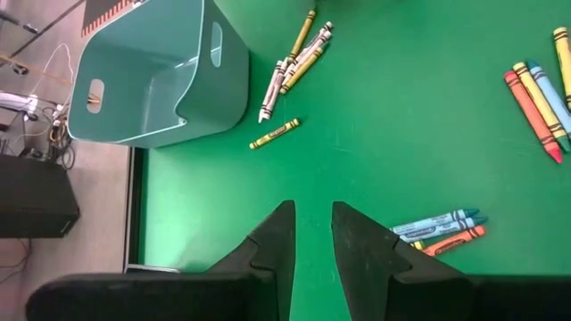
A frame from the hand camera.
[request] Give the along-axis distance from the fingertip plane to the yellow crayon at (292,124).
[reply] approx. 27.3 centimeters
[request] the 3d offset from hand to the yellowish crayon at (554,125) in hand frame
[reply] right 21.6 centimeters, up 0.3 centimeters, forward 14.4 centimeters
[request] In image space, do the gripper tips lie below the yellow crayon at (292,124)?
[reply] yes
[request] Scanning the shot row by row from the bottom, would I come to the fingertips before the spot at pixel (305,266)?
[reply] no
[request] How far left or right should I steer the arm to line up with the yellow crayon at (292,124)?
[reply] left 0.6 centimeters
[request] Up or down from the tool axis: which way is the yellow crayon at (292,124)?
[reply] down
